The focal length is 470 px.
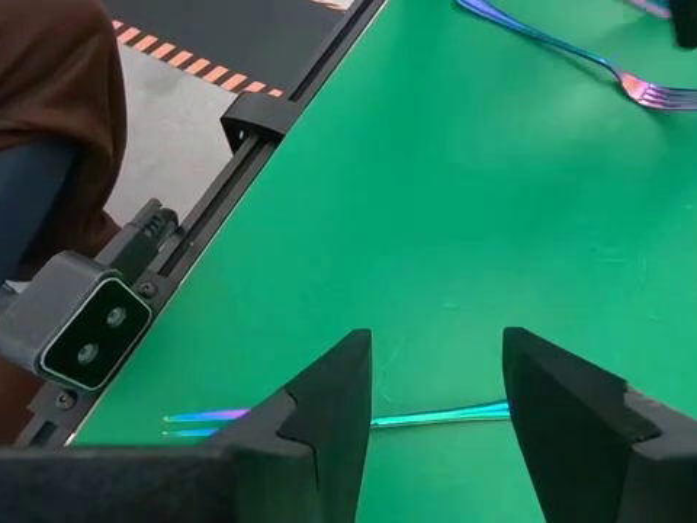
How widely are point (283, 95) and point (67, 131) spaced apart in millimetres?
524

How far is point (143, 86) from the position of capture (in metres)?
1.529

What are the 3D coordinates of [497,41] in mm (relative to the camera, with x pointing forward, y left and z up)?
(328, -107, 158)

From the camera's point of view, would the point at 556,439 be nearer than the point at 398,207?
Yes

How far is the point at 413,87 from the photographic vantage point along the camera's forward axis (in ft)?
0.999

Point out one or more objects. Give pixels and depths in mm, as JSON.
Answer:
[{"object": "thin blue-green utensil", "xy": [434, 417], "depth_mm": 214}]

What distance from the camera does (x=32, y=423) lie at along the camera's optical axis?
0.215m

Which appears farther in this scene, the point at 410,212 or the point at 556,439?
the point at 410,212

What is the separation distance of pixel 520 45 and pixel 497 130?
8.5 cm

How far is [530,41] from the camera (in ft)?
1.082

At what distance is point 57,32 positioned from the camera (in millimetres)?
667

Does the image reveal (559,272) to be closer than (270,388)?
No

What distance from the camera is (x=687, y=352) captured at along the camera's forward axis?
9.09 inches

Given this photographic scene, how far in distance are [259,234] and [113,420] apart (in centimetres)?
10.8

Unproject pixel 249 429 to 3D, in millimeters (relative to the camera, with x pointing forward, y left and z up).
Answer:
(62, 13, -22)

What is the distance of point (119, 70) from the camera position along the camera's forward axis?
2.533 feet

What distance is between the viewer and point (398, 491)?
0.202m

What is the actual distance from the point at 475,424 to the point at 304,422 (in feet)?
0.568
